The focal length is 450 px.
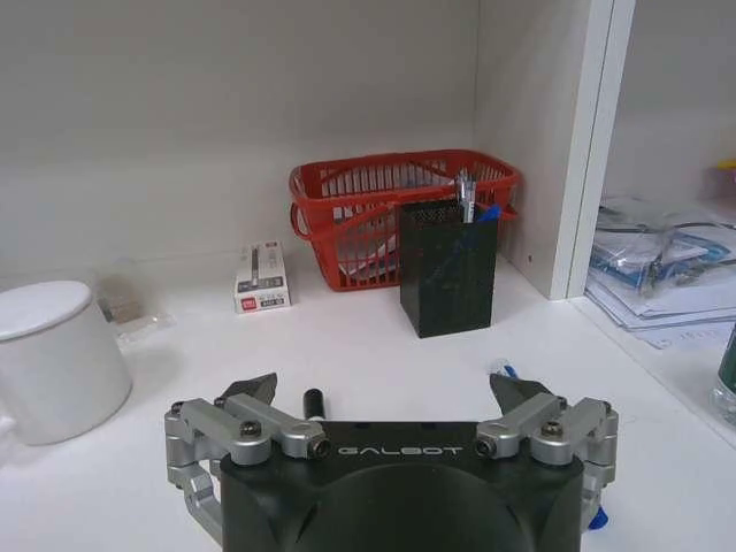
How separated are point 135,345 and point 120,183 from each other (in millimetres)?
278

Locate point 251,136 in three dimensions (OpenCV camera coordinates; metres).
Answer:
(-0.143, -0.184, 0.584)

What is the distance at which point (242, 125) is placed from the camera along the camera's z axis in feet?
1.892

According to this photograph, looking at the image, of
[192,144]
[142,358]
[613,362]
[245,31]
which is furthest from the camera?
[192,144]

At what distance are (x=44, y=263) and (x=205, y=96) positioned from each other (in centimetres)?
32.6

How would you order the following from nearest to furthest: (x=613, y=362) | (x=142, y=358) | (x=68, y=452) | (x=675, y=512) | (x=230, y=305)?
1. (x=675, y=512)
2. (x=68, y=452)
3. (x=613, y=362)
4. (x=142, y=358)
5. (x=230, y=305)

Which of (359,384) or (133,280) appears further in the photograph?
(133,280)

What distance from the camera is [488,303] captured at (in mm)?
414

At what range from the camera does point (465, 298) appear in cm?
40.7

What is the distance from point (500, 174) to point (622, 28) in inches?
7.57

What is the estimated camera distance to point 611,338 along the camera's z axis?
393 mm

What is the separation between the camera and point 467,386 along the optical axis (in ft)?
1.146

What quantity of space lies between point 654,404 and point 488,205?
24.5 cm

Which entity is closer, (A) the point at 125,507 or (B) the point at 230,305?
(A) the point at 125,507

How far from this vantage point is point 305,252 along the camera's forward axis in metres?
0.585

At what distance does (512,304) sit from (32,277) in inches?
23.73

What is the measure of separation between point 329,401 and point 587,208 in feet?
0.979

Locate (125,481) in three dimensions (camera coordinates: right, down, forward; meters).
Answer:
(-0.152, 0.131, 0.288)

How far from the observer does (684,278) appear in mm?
440

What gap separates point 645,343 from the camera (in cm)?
38.4

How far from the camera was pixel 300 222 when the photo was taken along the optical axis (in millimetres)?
625

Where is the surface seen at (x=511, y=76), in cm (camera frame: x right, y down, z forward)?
(16.8, -22.7, 50.3)
